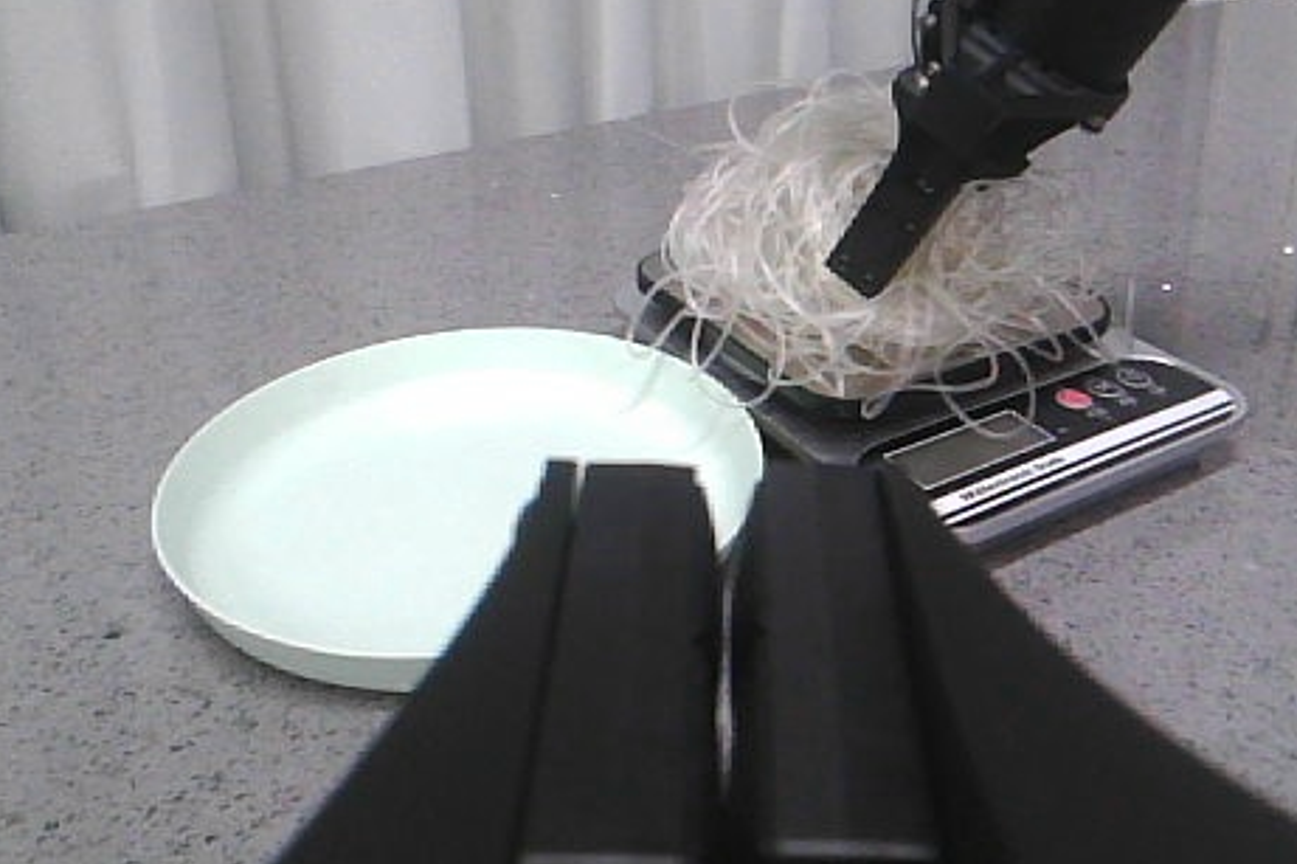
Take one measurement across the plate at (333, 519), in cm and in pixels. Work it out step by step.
True size ≈ 17.7 cm
Opposite edges: (191, 603), (698, 372)
Size in the image = √((698 - 191)² + (603 - 372)²) = 557 px
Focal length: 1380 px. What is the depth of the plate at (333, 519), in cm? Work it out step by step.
Depth = focal length · true size / size in the image = 1380 · 17.7 / 557 = 43.9 cm
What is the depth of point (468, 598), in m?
0.40
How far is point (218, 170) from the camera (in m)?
0.73
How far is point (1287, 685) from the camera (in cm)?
36.7
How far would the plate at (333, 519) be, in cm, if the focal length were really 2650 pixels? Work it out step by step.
Depth = focal length · true size / size in the image = 2650 · 17.7 / 557 = 84.2 cm
